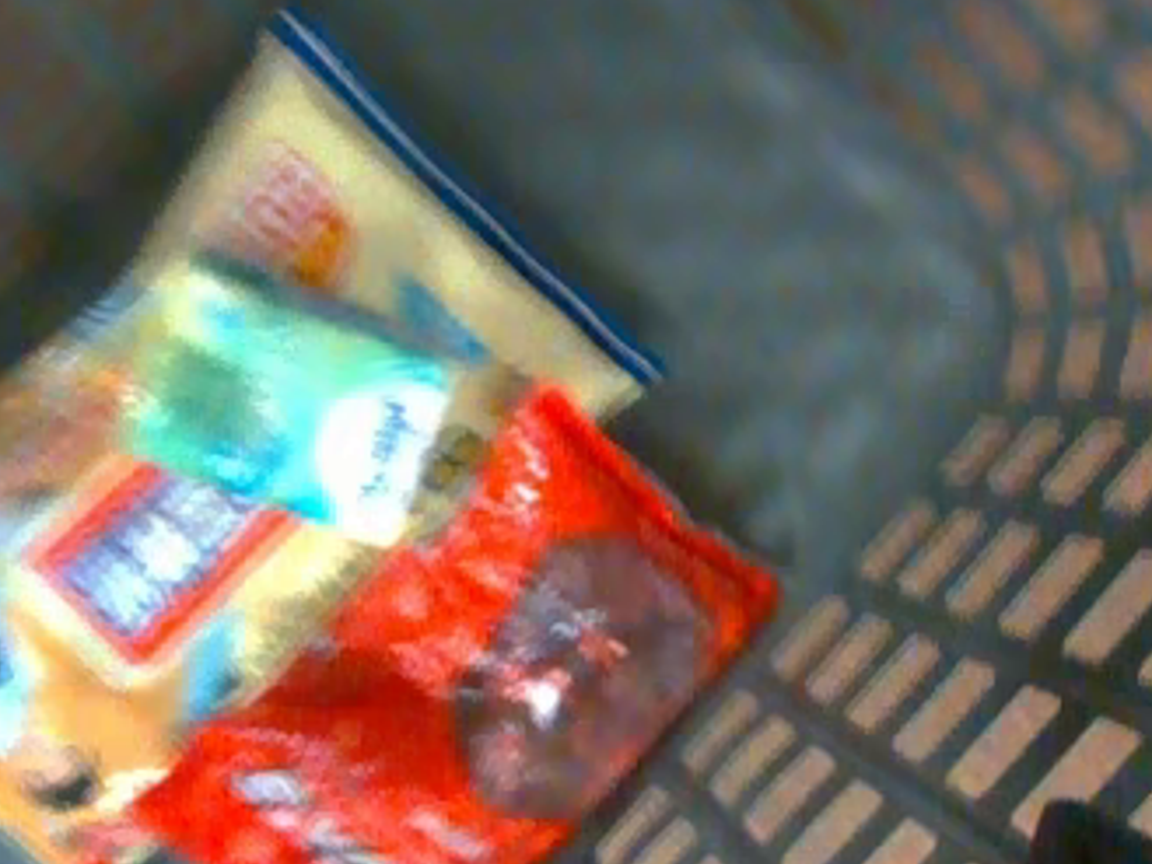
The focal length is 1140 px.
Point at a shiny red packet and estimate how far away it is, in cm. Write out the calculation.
Location: (404, 778)
Endpoints: (349, 605), (584, 814)
Size in the image = sqrt((584 - 349)^2 + (814 - 605)^2) = 314 px
Physical size: about 8.4 cm
Distance = focal length * physical size / size in the image = 1140 * 8.4 / 314 = 30.5 cm
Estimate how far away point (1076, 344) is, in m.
0.297
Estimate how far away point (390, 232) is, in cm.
30.3
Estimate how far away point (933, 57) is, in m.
0.288
